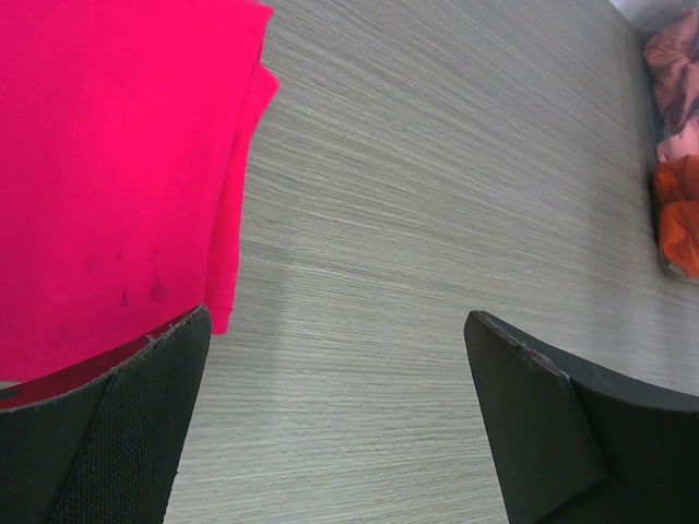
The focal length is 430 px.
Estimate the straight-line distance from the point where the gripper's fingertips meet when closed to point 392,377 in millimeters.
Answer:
154

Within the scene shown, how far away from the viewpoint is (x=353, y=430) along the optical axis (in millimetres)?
266

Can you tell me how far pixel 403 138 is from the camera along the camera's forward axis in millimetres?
327

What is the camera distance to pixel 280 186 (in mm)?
261

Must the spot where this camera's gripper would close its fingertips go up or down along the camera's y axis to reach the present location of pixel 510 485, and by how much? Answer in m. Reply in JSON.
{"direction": "down", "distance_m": 0.040}

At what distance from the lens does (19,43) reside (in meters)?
0.173

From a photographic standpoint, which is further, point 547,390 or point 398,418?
point 398,418

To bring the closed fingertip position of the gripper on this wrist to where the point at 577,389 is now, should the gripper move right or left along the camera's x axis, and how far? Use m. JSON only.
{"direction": "right", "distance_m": 0.046}

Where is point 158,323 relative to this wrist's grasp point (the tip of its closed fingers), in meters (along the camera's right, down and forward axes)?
(-0.088, 0.010, 0.055)

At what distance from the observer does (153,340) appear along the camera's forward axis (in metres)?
0.110

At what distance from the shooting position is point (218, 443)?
0.718ft

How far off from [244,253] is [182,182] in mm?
51

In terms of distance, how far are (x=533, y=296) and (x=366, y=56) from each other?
10.02 inches

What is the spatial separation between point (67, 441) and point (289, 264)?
188 mm

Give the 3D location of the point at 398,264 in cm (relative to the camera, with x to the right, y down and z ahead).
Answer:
(3.4, 0.0, 30.6)

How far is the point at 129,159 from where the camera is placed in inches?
7.85

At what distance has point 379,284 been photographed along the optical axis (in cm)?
29.3

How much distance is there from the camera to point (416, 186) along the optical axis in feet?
1.076

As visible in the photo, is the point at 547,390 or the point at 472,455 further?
the point at 472,455

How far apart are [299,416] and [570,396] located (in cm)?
18.9

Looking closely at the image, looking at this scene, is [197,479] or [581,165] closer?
[197,479]

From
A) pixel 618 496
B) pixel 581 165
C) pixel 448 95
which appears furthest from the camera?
pixel 581 165

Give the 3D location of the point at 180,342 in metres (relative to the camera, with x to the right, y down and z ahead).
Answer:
(-0.048, 0.022, 0.121)

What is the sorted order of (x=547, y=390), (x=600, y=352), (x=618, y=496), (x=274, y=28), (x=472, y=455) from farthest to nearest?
(x=600, y=352), (x=472, y=455), (x=274, y=28), (x=547, y=390), (x=618, y=496)

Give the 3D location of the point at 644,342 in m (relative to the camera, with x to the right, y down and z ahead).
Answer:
(0.357, 0.094, 0.514)

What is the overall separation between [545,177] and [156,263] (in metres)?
0.384

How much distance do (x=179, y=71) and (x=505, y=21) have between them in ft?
1.184
